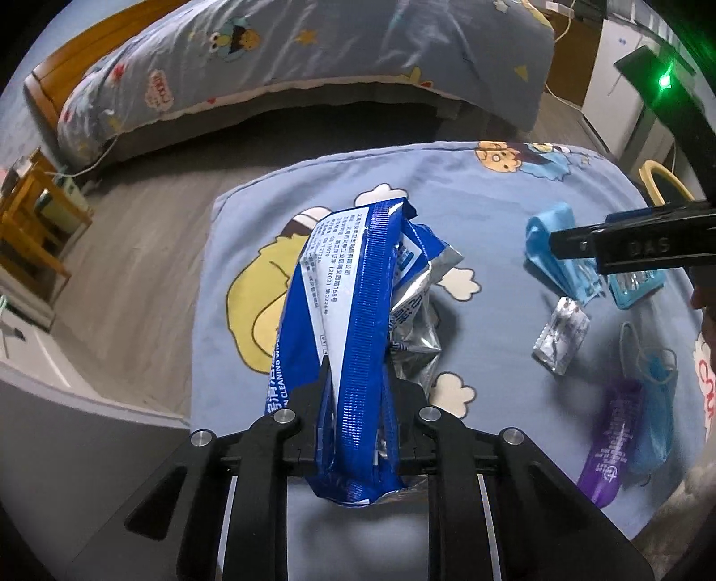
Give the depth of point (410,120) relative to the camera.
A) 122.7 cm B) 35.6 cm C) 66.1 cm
C)
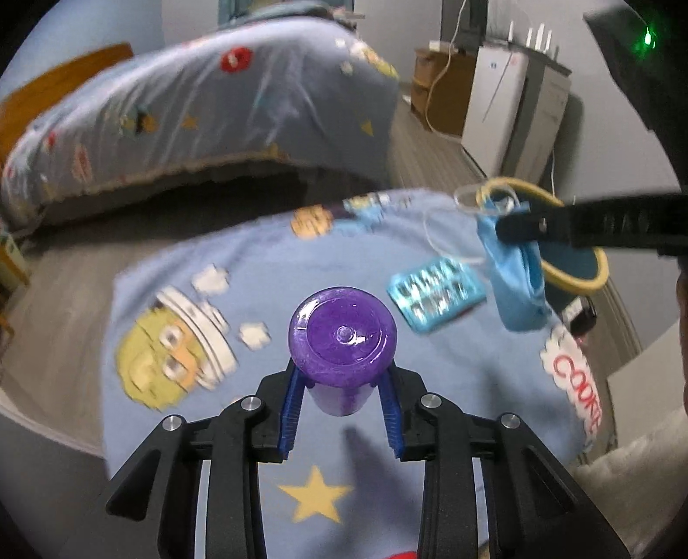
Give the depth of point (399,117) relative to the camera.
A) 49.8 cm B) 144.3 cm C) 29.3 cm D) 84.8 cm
B)
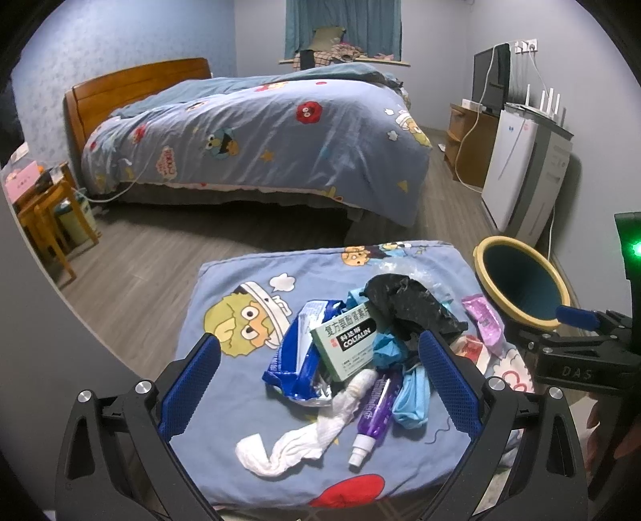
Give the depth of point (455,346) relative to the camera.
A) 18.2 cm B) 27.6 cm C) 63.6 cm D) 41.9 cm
B)
